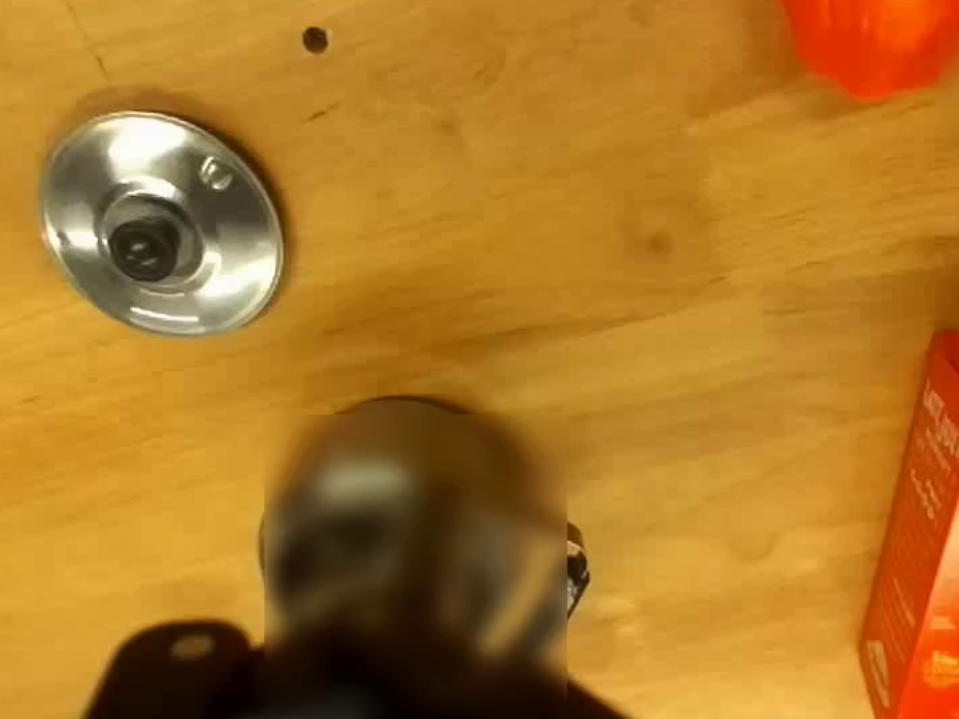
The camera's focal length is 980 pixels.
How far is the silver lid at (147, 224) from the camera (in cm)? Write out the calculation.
Actual size ~ 9.2 cm
Endpoints: (43, 224), (279, 224)
Size in pixels = 279 - 43 = 236 px
Distance from the camera = focal length * actual size / size in pixels = 980 * 9.2 / 236 = 38.2 cm
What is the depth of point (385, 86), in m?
0.367
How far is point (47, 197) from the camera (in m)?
0.383
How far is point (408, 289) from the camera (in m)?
0.411
